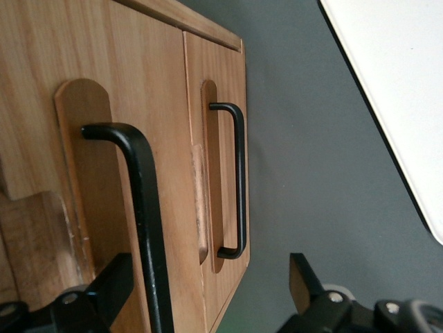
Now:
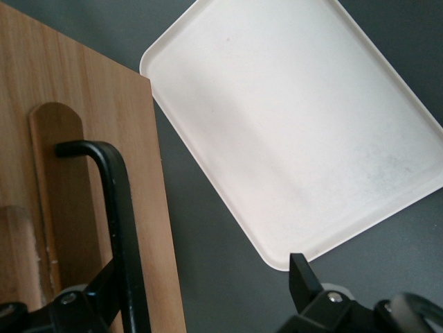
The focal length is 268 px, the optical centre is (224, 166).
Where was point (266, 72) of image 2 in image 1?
out of view
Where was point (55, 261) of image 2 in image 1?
moved
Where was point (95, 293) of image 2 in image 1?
on the gripper
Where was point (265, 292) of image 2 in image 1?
[417, 266]
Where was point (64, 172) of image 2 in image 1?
moved
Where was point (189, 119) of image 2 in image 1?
[373, 57]
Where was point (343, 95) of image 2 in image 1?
out of view
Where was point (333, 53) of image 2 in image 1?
out of view
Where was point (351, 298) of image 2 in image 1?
on the gripper
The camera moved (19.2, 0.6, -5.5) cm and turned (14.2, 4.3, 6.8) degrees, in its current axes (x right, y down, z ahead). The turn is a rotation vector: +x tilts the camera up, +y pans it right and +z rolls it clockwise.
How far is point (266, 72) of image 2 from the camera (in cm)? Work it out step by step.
Match in image 1: out of view, so can't triangulate
Depth ≈ 36.6 cm
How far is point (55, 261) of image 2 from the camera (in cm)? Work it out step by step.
Match in image 1: it moved, so can't triangulate
Depth ≈ 12.6 cm
